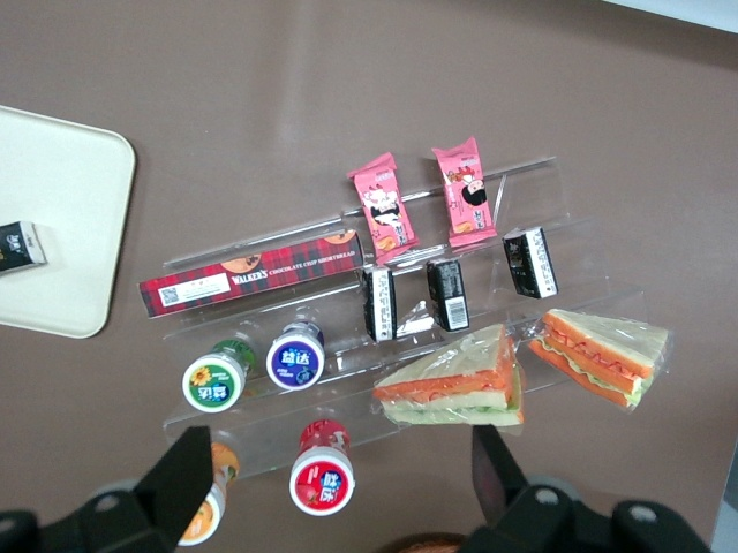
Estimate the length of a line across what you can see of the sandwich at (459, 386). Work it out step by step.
Actual size ≈ 13.7 cm
Edges: (383, 406), (518, 371)
Size in the image = √((518 - 383)² + (406 - 371)²) = 139 px
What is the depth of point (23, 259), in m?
0.534
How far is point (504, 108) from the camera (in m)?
0.591
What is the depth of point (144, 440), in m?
0.592
